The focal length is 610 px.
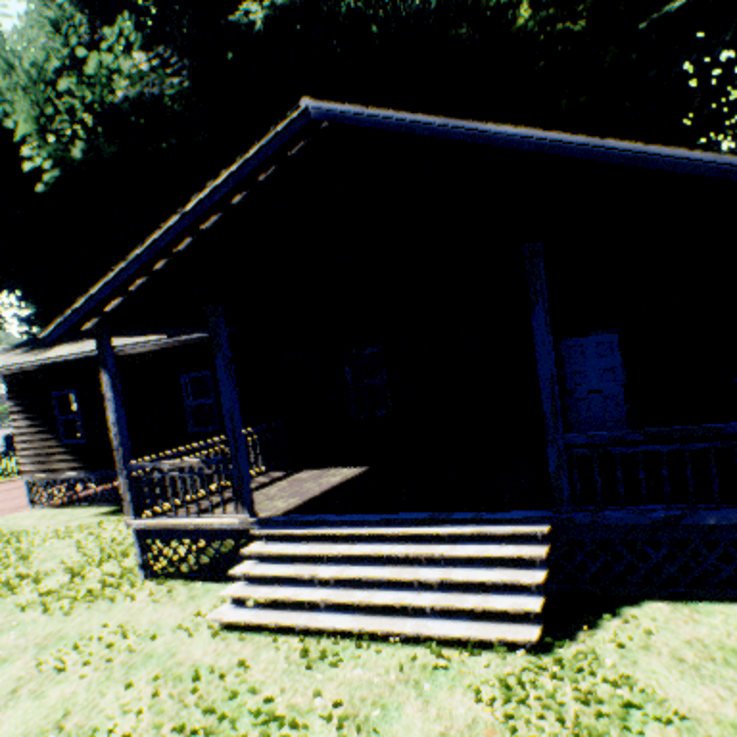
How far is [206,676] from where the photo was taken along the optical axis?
23.0 ft

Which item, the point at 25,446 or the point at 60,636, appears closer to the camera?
the point at 60,636

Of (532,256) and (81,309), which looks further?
(81,309)

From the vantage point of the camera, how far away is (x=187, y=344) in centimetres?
1654

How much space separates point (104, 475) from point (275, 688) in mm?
13693

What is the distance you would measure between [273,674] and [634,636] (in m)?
4.01

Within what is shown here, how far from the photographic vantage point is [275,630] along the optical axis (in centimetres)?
797

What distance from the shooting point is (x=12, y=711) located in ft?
22.7

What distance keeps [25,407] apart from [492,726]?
1857cm

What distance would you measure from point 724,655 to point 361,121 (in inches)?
284

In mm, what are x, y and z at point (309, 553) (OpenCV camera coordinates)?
(-798, 2622, 8560)

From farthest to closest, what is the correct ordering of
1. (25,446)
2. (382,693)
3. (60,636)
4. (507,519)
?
(25,446), (60,636), (507,519), (382,693)

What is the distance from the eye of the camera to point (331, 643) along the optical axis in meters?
7.34

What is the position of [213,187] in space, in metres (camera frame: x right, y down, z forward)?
(-2.12, -2.50, 8.83)

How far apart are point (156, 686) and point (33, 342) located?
16328 mm

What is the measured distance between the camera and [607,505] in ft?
26.1

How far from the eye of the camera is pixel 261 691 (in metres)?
6.47

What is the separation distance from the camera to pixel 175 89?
19.8 meters

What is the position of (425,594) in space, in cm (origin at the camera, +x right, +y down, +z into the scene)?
(72, 282, 747)

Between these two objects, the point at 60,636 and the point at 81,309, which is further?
the point at 81,309

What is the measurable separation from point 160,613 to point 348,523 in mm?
3198

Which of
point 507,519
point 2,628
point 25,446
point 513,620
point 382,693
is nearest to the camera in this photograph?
point 382,693

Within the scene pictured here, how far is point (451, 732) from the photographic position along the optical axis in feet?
17.3
